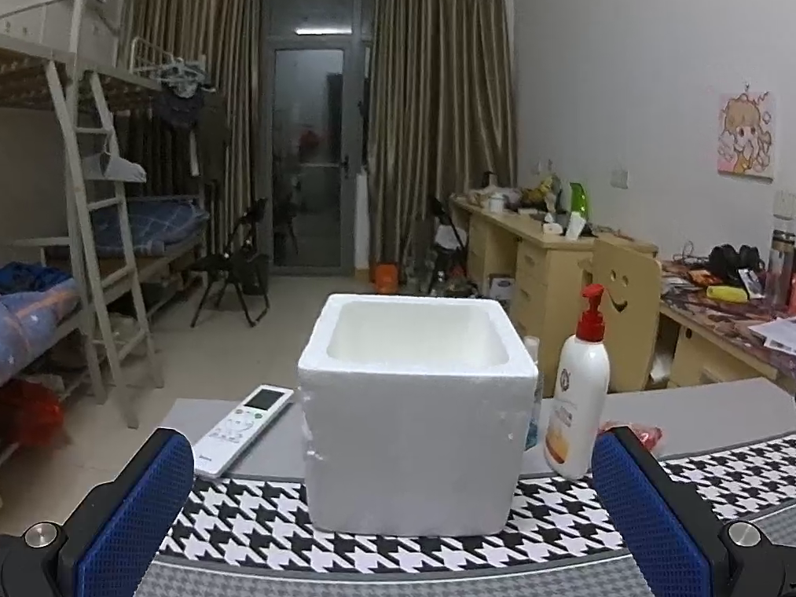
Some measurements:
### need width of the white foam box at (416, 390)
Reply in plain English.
The white foam box at (416, 390) measures 16.5 centimeters across.

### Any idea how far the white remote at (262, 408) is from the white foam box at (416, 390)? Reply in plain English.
The segment joining the white remote at (262, 408) and the white foam box at (416, 390) has a length of 27.7 centimeters.

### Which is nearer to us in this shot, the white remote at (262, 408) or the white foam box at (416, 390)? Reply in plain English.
Checking the white remote at (262, 408) against the white foam box at (416, 390), the one with less depth is the white foam box.

